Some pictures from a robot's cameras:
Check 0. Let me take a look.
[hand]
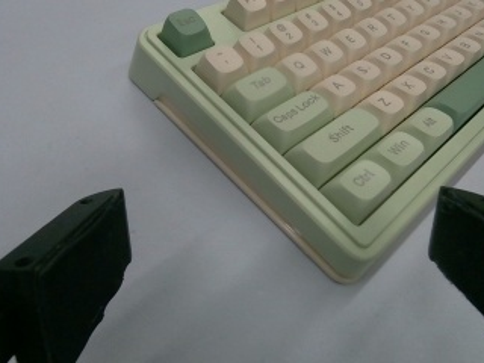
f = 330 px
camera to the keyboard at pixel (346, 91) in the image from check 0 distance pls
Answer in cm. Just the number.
14
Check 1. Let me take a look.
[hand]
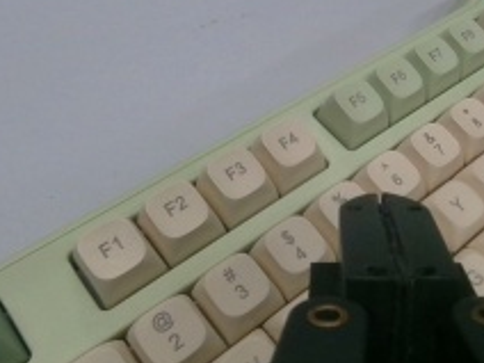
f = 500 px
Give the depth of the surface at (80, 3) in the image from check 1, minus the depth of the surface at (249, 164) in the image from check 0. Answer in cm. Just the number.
13
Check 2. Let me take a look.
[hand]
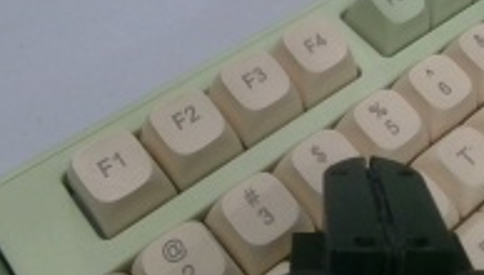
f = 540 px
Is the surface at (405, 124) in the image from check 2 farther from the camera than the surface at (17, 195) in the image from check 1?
no
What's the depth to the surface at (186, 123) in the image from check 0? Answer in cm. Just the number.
15
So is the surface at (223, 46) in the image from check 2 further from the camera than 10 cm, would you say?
yes
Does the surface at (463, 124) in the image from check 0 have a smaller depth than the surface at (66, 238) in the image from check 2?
no
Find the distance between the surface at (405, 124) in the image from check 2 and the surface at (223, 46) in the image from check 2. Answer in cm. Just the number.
9
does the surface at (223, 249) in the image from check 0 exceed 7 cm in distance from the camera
yes
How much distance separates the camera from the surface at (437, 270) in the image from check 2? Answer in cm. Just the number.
7
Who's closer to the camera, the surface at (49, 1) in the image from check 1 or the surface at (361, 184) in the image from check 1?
surface at (361, 184) in the image from check 1
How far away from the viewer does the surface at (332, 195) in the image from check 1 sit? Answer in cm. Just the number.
14
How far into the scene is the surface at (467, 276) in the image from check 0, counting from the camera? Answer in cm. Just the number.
8
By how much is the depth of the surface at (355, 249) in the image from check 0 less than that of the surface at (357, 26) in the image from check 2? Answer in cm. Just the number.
4
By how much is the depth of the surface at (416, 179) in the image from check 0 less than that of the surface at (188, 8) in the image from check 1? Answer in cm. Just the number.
13
